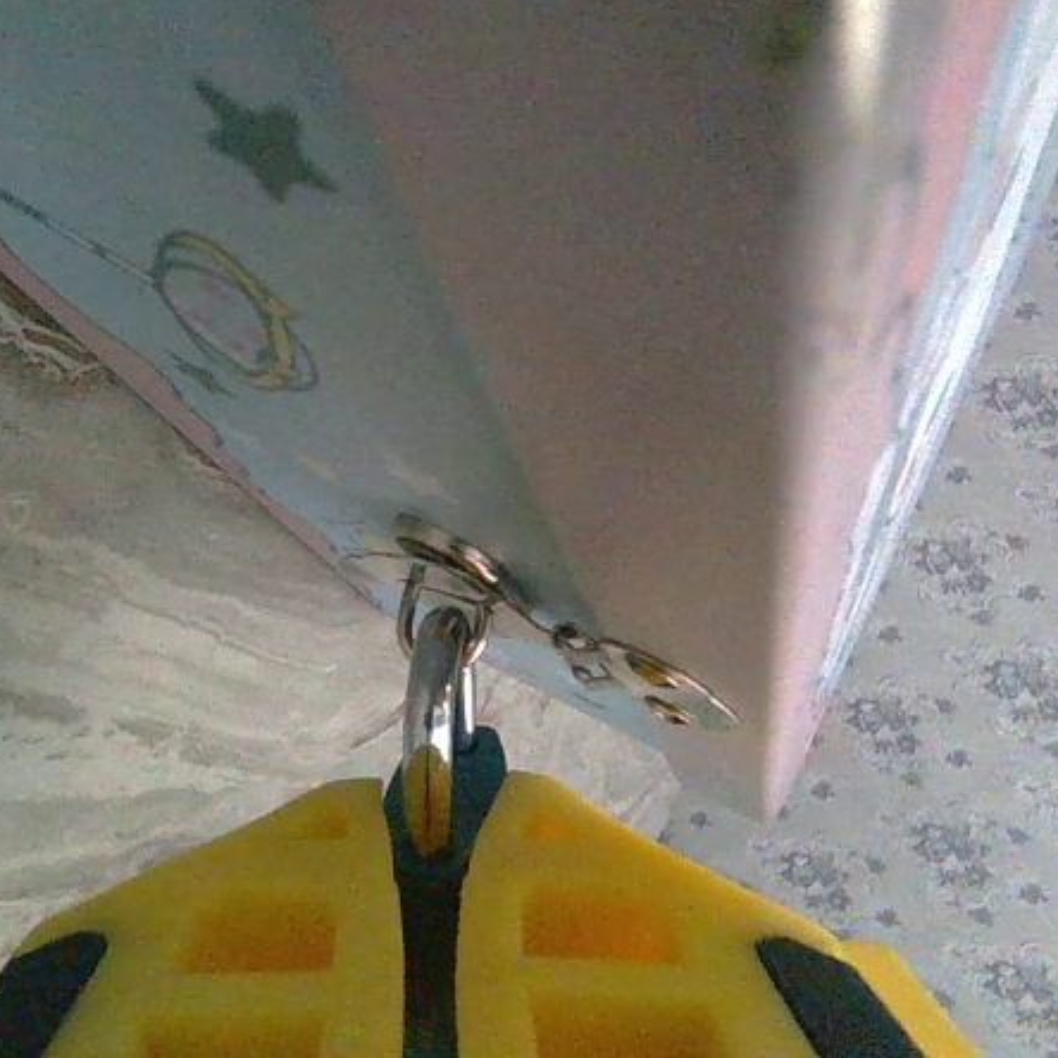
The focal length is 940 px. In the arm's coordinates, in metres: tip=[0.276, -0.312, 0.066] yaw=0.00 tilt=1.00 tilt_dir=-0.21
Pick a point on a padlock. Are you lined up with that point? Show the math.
Padlock: pixel (437, 749)
Where the gripper would land if lowered vertically: (87, 640)
Gap right in the picture ≈ 0.001 m
Gap up in the picture ≈ 0.013 m, after correcting for the viewing angle (in raw pixels, the point is below the landing spot)
Picture right, in the arm's axes = (cos(yaw), sin(yaw)) = (cos(0.00), sin(0.00)) = (1.000, 0.000)
Picture up, in the arm's axes = (-sin(yaw), cos(yaw)) = (0.000, 1.000)
Move = gap right × picture right + gap up × picture up = 0.001 × (1.000, 0.000) + 0.013 × (0.000, 1.000) = (0.001, 0.013) m
New position = tip + move = (0.276, -0.312) + (0.001, 0.013) = (0.277, -0.299) m
Length of the move = √(0.001² + 0.013²) = 0.013 m
Lined up (within 0.02 m)? 0.013 < 0.02, so yes
